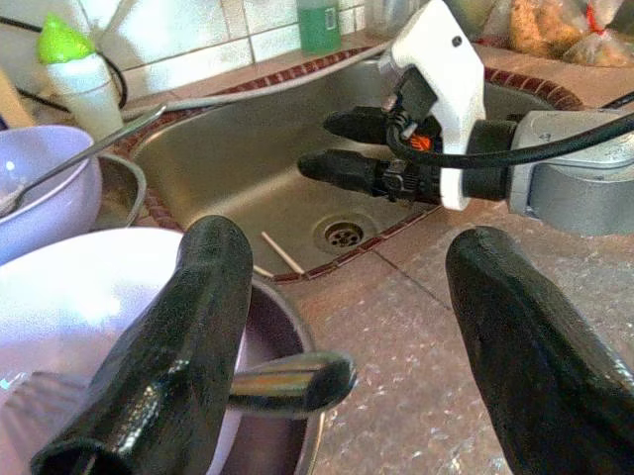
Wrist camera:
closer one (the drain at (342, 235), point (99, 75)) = point (99, 75)
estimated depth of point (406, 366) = 196 millimeters
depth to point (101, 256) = 191 millimeters
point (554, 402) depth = 60 millimeters
